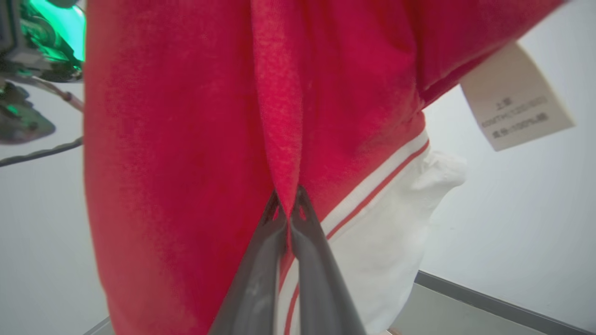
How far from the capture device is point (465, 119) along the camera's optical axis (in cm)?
40.8

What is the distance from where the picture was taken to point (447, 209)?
50.2 centimetres

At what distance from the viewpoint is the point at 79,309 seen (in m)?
0.599

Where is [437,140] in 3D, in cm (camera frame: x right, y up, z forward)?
(27.9, 9.0, 45.3)

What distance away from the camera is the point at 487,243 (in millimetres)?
477

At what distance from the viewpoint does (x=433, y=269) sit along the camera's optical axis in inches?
23.59

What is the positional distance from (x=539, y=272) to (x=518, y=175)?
0.220 metres

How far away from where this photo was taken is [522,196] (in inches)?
15.76

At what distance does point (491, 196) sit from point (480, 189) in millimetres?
24

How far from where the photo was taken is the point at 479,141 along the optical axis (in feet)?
1.342

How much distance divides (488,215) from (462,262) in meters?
0.149

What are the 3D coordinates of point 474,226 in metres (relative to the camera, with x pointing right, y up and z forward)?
(0.379, -0.090, 0.480)

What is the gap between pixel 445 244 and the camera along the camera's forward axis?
0.543m

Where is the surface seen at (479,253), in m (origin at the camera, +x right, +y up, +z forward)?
(0.407, -0.156, 0.499)

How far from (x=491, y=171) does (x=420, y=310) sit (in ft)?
1.293

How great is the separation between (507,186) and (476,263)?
209 mm

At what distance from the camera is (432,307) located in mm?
582

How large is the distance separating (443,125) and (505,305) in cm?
45.1
